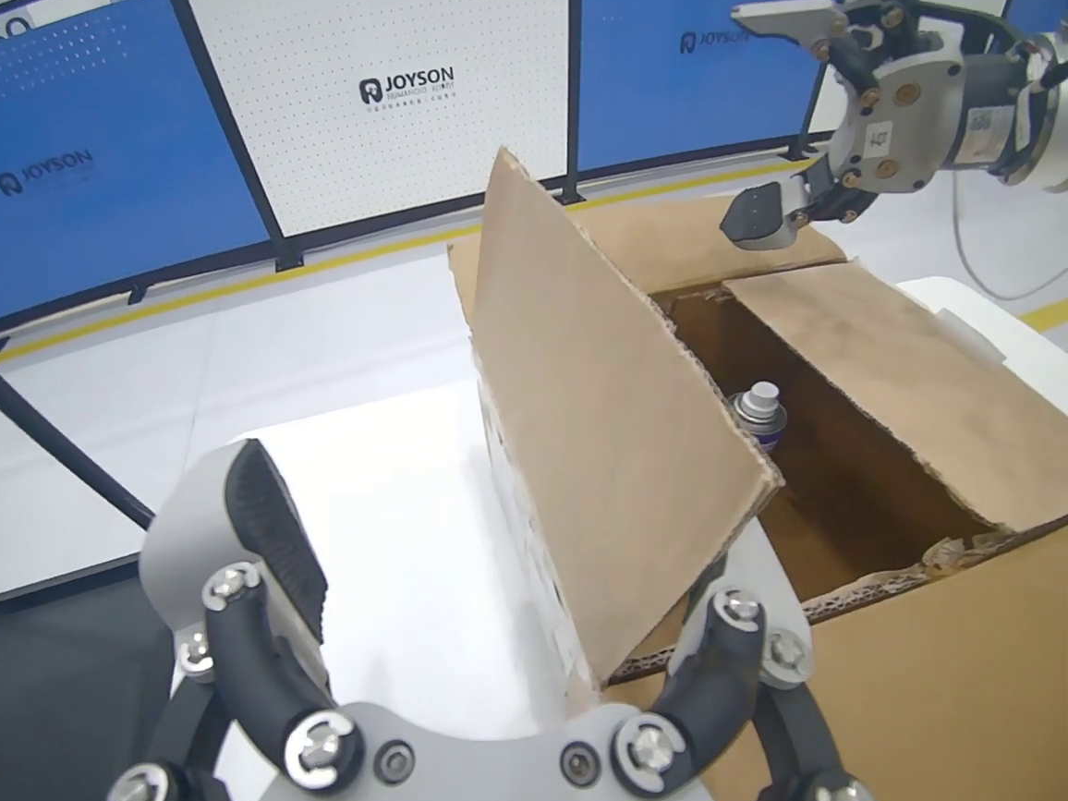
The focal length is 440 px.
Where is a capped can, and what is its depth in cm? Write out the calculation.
Location: (759, 413)
Opposite edges: (749, 389), (779, 439)
Span in the image = √((779 − 749)² + (439 − 389)²) = 58 px
Physical span ≈ 4.1 cm
Distance = focal length × physical span / span in the image = 440 × 4.1 / 58 = 31.1 cm
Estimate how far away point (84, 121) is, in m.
1.478
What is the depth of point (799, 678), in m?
0.077
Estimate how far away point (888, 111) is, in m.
0.199
